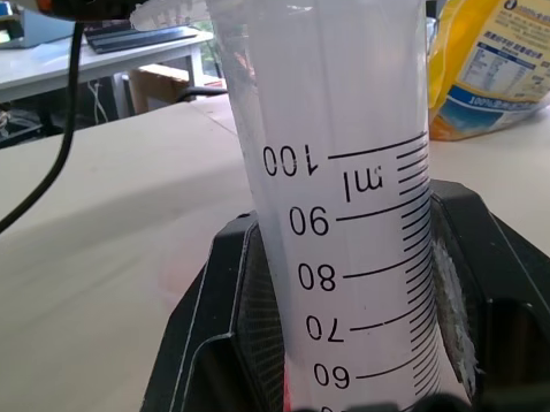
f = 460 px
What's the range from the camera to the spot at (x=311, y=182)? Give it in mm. about 70 millimetres
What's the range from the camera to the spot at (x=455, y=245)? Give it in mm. about 68 millimetres
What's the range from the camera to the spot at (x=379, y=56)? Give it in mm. about 66 millimetres
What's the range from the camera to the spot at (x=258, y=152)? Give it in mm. about 73 millimetres
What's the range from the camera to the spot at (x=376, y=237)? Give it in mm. about 73 millimetres
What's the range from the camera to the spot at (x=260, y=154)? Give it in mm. about 73 millimetres
